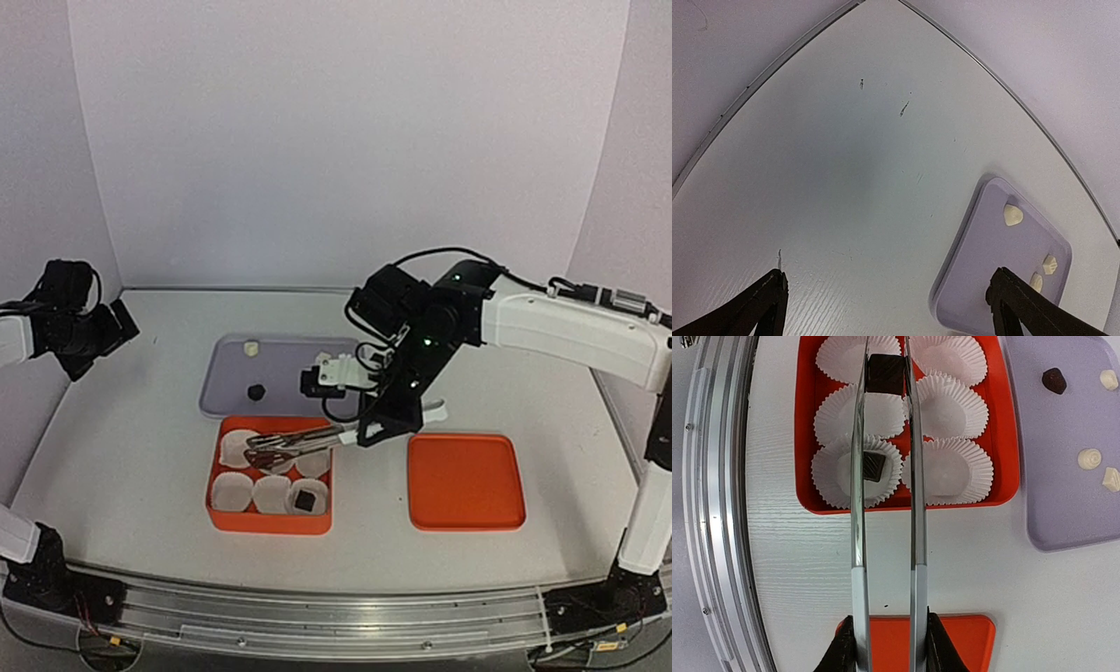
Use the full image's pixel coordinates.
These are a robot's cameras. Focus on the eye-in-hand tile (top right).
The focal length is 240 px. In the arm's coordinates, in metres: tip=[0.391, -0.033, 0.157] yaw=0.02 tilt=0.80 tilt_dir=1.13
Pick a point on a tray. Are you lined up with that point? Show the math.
Tray: pixel (980, 266)
Where the gripper would land if it went straight down: (827, 250)
Gap right in the picture ≈ 0.200 m
Gap up in the picture ≈ -0.033 m
Picture right, in the arm's axes = (cos(yaw), sin(yaw)) = (cos(0.02), sin(0.02)) = (1.000, 0.020)
Picture up, in the arm's axes = (-sin(yaw), cos(yaw)) = (-0.020, 1.000)
Move = gap right · picture right + gap up · picture up = 0.200 · (1.000, 0.020) + (-0.033) · (-0.020, 1.000) = (0.201, -0.029) m
Target = tip + move = (0.391, -0.033) + (0.201, -0.029) = (0.592, -0.062) m
Distance to move = √(0.201² + (-0.029)²) = 0.203 m
Lined up (within 0.02 m)? 0.203 ≥ 0.02, so no
